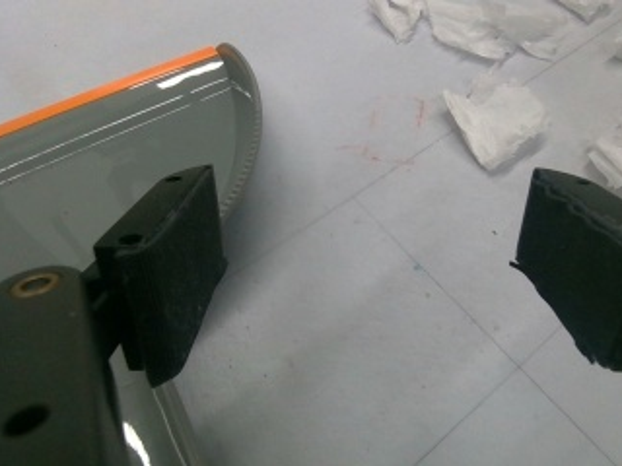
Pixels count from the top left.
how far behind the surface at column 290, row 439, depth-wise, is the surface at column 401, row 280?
Around 1.0 in.
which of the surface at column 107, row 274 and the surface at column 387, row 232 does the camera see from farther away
The surface at column 387, row 232.
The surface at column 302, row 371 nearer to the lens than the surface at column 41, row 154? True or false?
True.
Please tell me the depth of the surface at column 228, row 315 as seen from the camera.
Around 6.4 in.
